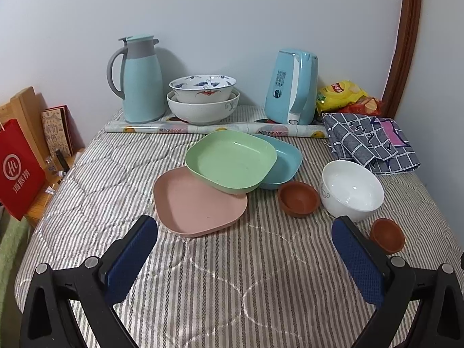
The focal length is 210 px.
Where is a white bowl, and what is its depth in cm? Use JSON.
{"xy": [194, 89], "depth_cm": 45.3}
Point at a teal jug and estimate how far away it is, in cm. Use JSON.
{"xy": [142, 85], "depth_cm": 47.5}
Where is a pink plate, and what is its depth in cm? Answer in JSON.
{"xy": [190, 207], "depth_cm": 32.7}
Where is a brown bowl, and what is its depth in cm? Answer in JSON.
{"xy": [298, 198], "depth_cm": 35.2}
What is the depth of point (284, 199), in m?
0.346
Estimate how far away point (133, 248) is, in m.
0.079
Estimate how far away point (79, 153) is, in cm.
59.8
